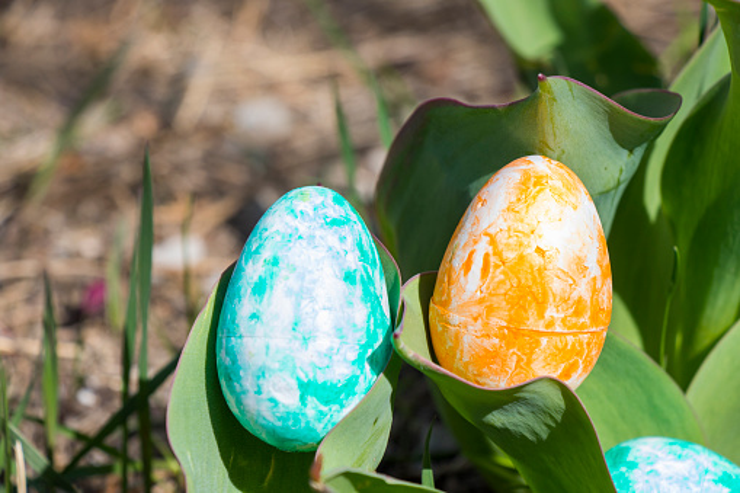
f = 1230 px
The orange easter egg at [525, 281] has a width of 1.4 inches.
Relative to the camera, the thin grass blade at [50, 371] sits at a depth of 13.2 inches.
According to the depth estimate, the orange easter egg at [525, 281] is 10.1 inches from the camera.
